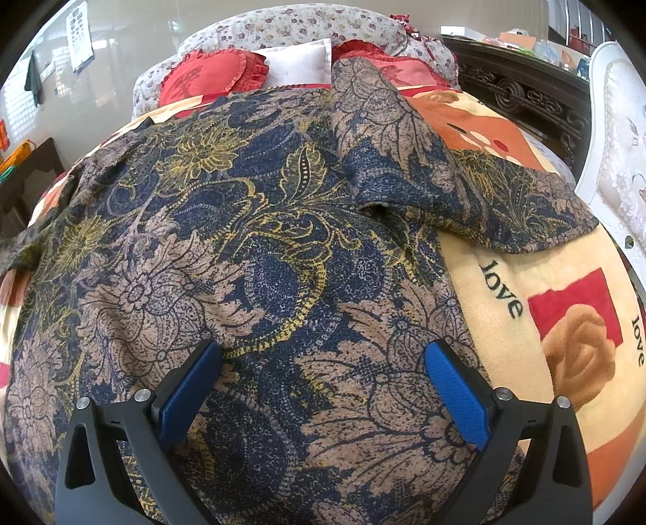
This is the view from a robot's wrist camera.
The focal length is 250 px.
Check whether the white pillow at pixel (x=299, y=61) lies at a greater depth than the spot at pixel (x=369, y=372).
yep

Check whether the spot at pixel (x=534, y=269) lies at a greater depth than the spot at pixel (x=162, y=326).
yep

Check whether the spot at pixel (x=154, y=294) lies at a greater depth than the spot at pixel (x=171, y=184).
nope

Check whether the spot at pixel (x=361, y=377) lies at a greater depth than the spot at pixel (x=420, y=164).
nope

